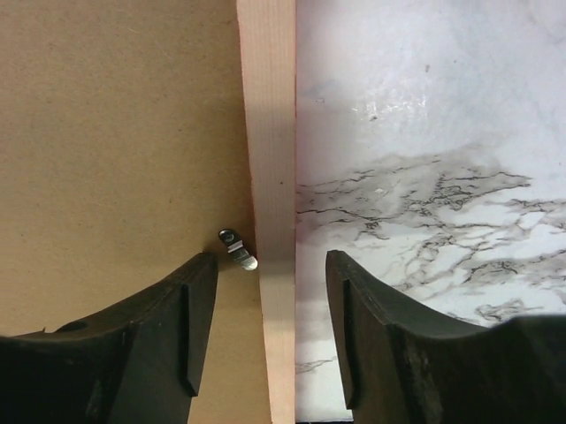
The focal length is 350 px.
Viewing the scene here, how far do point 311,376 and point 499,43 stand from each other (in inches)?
8.07

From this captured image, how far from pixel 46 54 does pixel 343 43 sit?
0.310 feet

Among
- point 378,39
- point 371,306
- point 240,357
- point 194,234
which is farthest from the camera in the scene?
point 240,357

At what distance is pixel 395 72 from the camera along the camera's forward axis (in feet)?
0.39

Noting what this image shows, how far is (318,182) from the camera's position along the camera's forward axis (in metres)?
0.14

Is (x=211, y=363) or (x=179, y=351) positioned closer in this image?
(x=179, y=351)

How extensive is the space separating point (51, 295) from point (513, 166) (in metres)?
0.21

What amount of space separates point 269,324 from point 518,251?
0.12 meters

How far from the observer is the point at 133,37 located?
0.346ft

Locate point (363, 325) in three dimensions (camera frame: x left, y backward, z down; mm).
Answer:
(-19, -86, 28)

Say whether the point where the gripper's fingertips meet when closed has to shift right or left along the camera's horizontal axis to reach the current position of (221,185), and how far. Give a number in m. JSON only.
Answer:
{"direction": "left", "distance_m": 0.018}

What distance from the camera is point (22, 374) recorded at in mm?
45

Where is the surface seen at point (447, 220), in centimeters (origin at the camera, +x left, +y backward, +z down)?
(-7.3, -15.5, 0.3)

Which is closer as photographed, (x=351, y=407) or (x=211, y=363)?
(x=351, y=407)

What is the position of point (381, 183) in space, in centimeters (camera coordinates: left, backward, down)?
(-4.0, -14.4, -1.3)

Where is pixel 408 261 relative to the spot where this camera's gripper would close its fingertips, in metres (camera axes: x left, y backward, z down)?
(-0.066, -0.020, 0.003)

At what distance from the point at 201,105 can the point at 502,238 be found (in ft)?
0.48

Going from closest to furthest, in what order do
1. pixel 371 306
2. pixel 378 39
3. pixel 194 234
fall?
pixel 371 306 < pixel 378 39 < pixel 194 234

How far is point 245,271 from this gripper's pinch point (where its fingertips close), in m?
0.02

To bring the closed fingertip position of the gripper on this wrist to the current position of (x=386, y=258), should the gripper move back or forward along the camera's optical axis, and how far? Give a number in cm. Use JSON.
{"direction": "forward", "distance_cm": 1.9}

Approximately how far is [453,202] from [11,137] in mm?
174

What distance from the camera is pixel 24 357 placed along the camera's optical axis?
4.4 centimetres

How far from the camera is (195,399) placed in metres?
0.22

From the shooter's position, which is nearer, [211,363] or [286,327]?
[286,327]

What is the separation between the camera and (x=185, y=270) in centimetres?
11.6

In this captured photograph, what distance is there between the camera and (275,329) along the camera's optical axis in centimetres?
16.4

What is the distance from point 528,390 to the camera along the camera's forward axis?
0.110 ft
